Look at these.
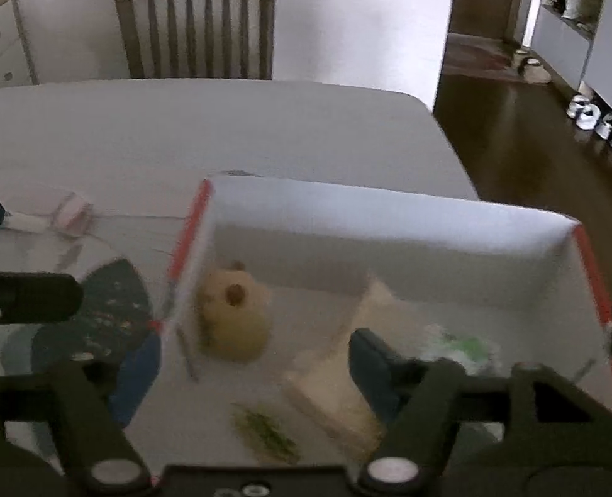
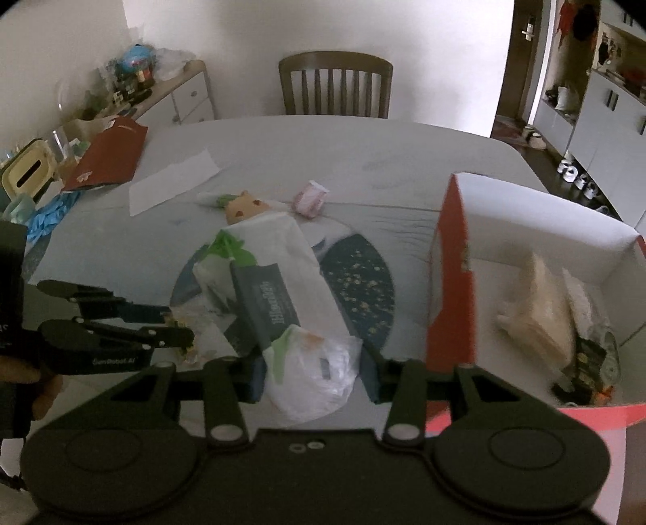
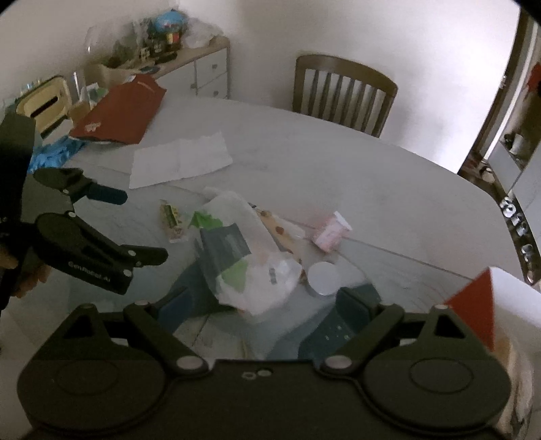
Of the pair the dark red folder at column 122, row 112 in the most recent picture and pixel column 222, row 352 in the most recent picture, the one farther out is the dark red folder at column 122, row 112 in the most recent picture.
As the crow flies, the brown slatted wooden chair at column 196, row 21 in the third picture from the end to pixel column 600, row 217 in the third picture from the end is 1.684 m.
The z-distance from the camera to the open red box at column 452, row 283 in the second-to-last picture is 0.218 m.
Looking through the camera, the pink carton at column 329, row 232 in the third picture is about 0.278 m away.
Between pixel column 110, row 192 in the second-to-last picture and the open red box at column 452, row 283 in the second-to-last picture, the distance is 0.589 m.
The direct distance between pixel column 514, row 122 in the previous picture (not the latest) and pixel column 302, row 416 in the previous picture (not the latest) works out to 3.278 m.
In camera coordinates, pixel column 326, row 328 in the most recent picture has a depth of 0.234 m.
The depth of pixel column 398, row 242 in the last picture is 0.306 m.
